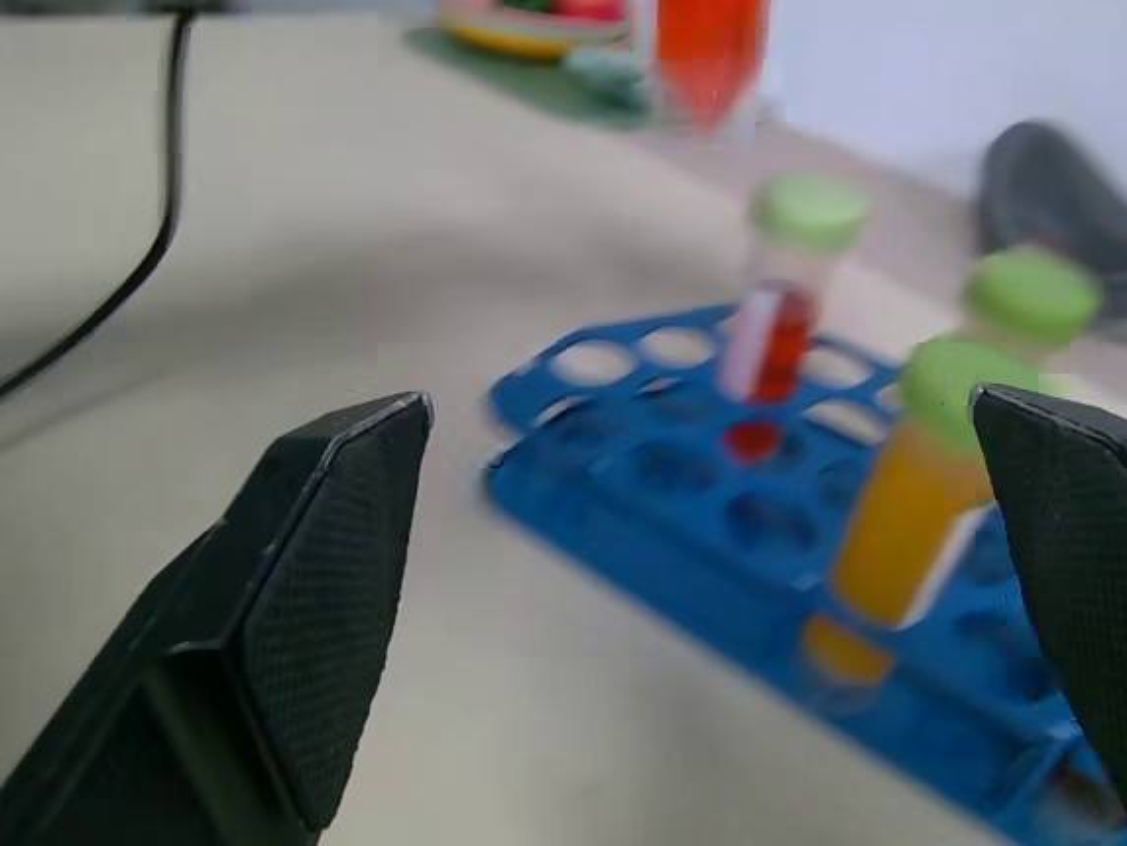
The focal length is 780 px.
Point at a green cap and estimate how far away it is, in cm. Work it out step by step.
Pixel: (801, 211)
Opposite edges: (755, 198), (862, 225)
Size in pixels = sqrt((862 - 755)^2 + (225 - 198)^2) = 110 px
Actual size ≈ 3.4 cm
Distance = focal length * actual size / size in pixels = 780 * 3.4 / 110 = 24.1 cm
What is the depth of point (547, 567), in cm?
25.8
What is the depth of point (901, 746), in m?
0.214
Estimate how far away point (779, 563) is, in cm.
22.2
